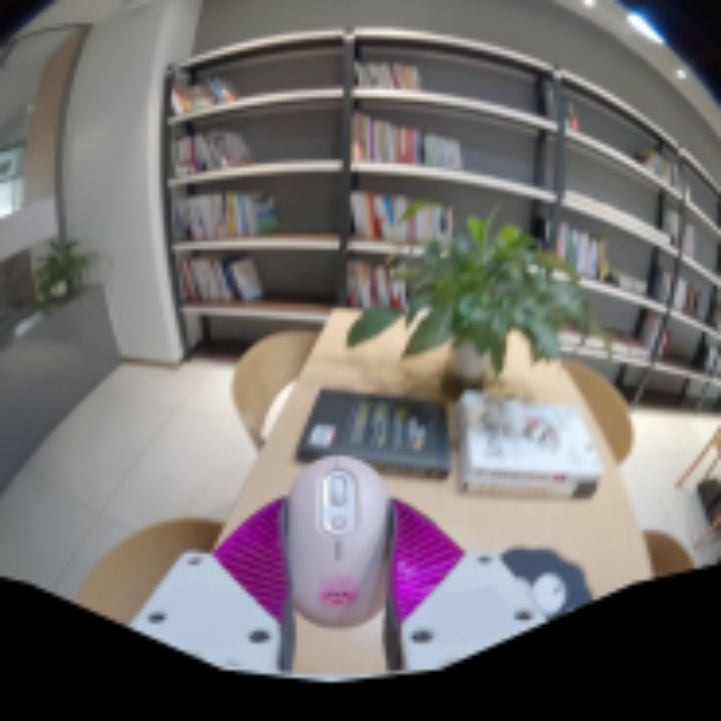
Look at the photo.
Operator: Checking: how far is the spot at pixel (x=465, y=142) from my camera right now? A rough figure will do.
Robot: 62 in.
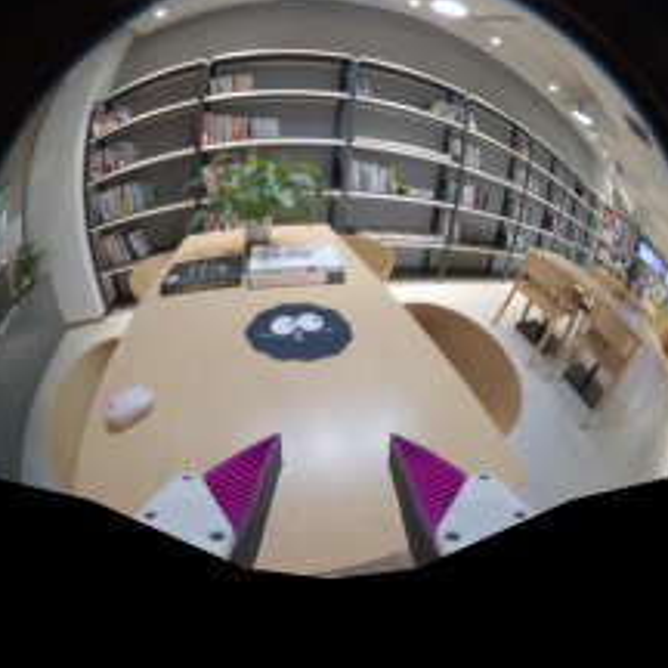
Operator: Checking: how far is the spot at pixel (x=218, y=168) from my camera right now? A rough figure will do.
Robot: 64 in.
